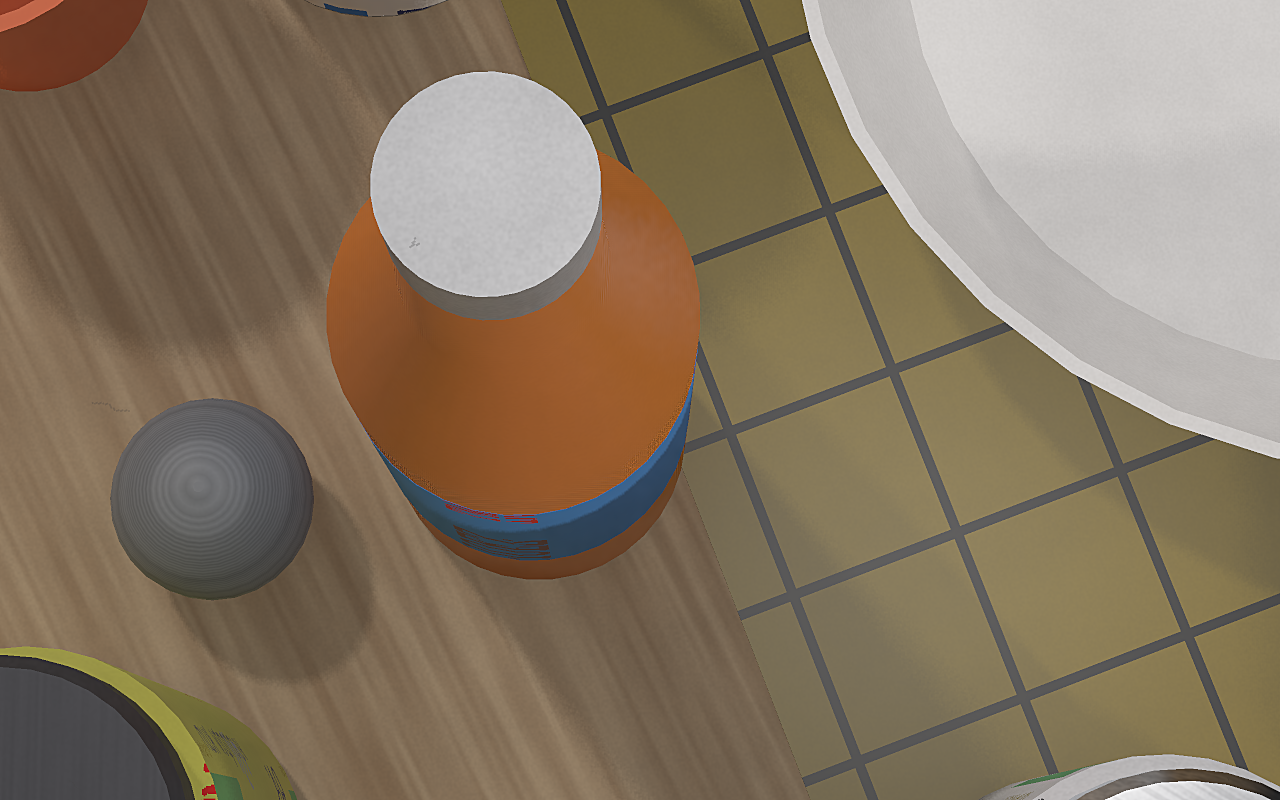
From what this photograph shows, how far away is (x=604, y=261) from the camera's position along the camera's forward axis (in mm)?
434

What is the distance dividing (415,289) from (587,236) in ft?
0.092

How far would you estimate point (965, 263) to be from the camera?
1.913 feet

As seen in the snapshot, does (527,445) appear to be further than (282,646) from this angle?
No

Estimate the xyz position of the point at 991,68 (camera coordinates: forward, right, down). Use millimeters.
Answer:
(631, 73, -69)

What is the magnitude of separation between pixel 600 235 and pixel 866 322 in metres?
0.212

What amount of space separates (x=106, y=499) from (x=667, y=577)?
4.56 inches

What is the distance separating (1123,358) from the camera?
592 mm

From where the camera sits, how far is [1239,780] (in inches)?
18.83

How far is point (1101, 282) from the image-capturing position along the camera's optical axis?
2.048 feet

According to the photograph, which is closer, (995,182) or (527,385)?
(527,385)

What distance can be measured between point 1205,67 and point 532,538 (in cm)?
18.9

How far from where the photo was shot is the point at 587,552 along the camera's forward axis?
0.584 metres

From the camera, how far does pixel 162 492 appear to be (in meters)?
0.583

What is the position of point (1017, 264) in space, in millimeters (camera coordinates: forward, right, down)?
(604, 75, -27)

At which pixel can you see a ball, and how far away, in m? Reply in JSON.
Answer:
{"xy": [212, 499], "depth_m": 0.582}

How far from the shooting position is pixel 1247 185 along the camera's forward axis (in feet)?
2.058

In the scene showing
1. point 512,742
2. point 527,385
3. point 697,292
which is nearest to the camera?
point 527,385
